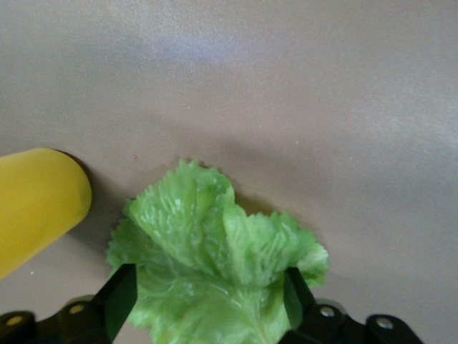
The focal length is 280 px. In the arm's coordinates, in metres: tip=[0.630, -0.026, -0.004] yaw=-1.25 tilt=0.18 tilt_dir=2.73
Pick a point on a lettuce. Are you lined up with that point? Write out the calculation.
Lettuce: at (215, 265)
Where the gripper would land: (212, 274)
Error right in the picture ≈ 0.006 m
Error up in the picture ≈ 0.020 m
Picture right, in the arm's axes = (cos(yaw), sin(yaw)) = (cos(-1.25), sin(-1.25)) = (0.315, -0.949)
Picture up, in the arm's axes = (-sin(yaw), cos(yaw)) = (0.949, 0.315)
Move = error right * picture right + error up * picture up = 0.006 * (0.315, -0.949) + 0.020 * (0.949, 0.315) = (0.021, 0.001) m
New position = tip + move = (0.630, -0.026) + (0.021, 0.001) = (0.651, -0.025) m
Length of the move = sqrt(0.021^2 + 0.001^2) = 0.021 m
Lined up (within 0.02 m)? 0.021 >= 0.02, so no
